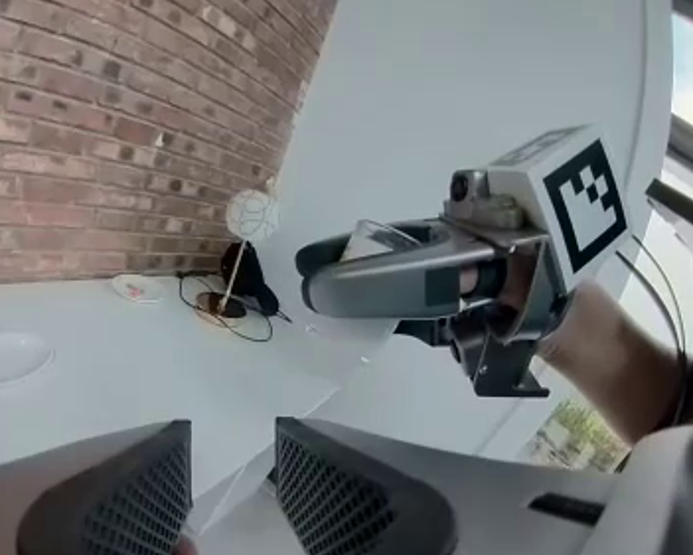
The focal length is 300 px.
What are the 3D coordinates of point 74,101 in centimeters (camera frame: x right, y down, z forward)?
(-51.3, -37.7, 37.9)

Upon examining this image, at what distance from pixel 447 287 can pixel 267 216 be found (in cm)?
54.8

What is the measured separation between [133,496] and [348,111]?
115.8 cm

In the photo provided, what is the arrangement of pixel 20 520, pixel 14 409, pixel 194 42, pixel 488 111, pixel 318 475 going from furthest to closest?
pixel 488 111, pixel 194 42, pixel 14 409, pixel 318 475, pixel 20 520

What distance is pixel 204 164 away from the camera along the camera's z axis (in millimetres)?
774

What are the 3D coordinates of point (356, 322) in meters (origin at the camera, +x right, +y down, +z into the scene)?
(0.006, 0.025, 0.167)

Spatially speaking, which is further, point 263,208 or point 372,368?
point 372,368

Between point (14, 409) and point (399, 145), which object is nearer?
point (14, 409)

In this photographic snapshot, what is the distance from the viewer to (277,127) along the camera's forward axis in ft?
3.24

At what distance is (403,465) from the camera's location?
72mm

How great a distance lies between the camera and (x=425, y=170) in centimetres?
95.5

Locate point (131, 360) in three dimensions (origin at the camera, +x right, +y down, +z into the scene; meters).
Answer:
(-0.382, 0.159, 0.435)

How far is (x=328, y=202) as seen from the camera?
1062 mm

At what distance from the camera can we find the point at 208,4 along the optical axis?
54.6cm

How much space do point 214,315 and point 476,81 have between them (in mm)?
1058

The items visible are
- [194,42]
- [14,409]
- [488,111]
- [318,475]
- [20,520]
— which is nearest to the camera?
[20,520]

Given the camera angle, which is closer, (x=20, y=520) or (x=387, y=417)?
(x=20, y=520)

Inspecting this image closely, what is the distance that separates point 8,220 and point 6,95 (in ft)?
0.85

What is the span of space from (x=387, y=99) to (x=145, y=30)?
0.77 metres

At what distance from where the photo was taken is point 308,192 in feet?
3.55

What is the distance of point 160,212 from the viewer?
70.3cm

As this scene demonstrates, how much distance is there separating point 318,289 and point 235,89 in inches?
34.35

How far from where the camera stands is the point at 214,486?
13.02 inches
